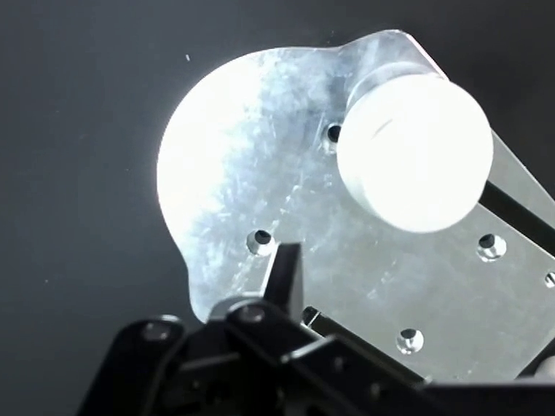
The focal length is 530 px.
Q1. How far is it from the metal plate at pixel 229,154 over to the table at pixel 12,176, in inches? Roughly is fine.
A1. Somewhere around 5 in.

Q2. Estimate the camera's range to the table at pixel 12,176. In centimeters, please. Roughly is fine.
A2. Its depth is about 30 cm.

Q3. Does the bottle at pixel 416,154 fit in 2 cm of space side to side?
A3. No

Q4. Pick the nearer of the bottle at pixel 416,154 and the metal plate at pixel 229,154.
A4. It's the bottle.

